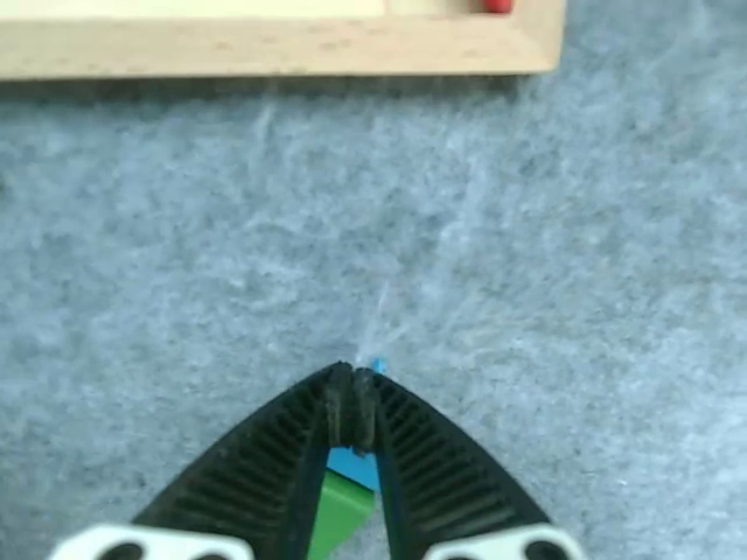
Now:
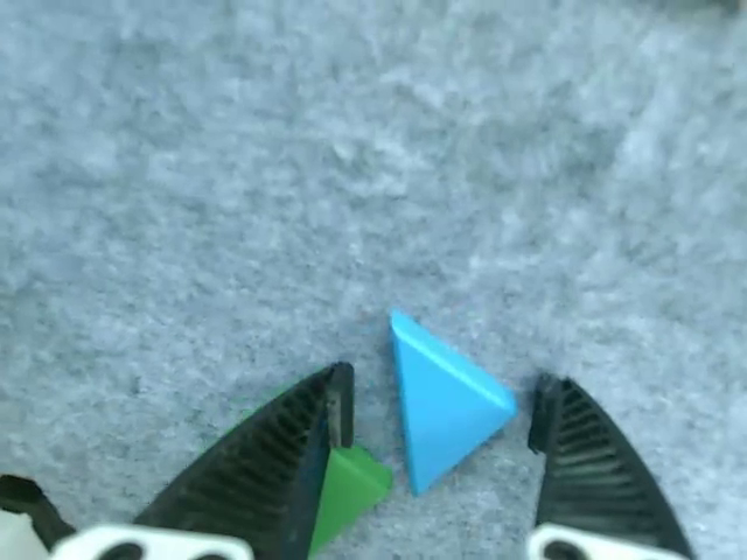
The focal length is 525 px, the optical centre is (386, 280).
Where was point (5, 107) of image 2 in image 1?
out of view
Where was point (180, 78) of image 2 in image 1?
[87, 261]
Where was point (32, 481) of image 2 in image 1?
out of view
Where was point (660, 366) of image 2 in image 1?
[550, 370]
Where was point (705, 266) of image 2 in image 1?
[560, 289]
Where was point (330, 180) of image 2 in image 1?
[234, 303]
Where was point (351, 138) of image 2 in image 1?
[240, 269]
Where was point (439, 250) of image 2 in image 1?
[341, 331]
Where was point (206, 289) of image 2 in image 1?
[165, 406]
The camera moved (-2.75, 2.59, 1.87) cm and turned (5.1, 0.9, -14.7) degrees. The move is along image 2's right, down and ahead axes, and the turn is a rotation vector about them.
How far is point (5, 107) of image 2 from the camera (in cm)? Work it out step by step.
In image 1: out of view, so can't triangulate
Depth ~ 9.8 cm
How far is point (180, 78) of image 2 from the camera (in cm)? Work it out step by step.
In image 1: (87, 261)
Lens distortion: small
Without the rotation = (87, 261) rotated by (-5.1, -0.9, 14.7) degrees = (87, 231)
Parallax in y = 231 - 78 = 153 px
Pixels from centre = 231 - 280 = -49 px
Depth = (focal length * move down - pixels from centre * move ahead) / parallax = (525 * 2.59 - (-49) * 1.87) / 153 = (1359.75 - (-91.63)) / 153 = 1451.38 / 153 = 9.5 cm
